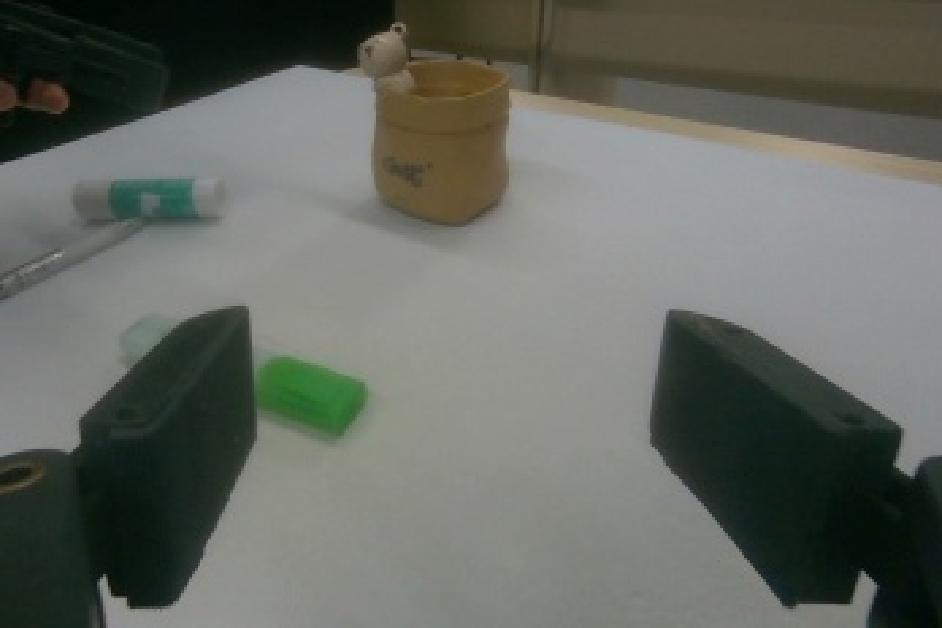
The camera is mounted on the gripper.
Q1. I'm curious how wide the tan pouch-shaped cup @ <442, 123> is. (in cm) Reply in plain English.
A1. The tan pouch-shaped cup @ <442, 123> is approximately 7.6cm in width.

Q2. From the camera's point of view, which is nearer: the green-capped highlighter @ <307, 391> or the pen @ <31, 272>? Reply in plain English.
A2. Between the green-capped highlighter @ <307, 391> and the pen @ <31, 272>, the one closer to the camera is the green-capped highlighter.

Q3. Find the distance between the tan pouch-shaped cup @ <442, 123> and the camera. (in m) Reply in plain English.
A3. The tan pouch-shaped cup @ <442, 123> is at a depth of 0.317m.

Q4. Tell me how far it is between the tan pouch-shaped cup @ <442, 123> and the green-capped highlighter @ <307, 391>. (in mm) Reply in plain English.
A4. Between the tan pouch-shaped cup @ <442, 123> and the green-capped highlighter @ <307, 391>, the distance is 169mm.

